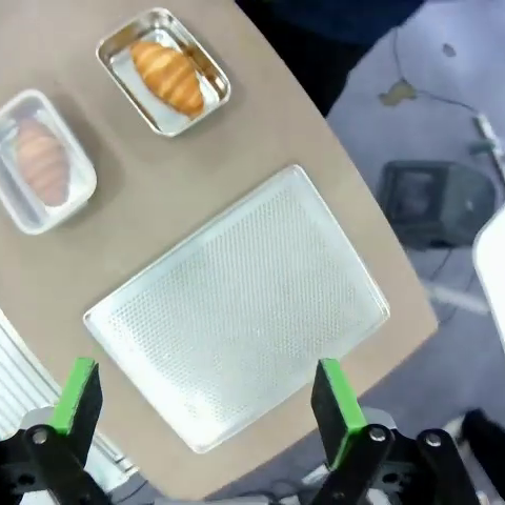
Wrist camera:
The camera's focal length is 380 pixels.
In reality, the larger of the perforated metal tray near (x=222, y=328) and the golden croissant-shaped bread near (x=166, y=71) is the perforated metal tray.
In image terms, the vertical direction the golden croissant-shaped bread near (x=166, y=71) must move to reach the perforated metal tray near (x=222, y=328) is down.
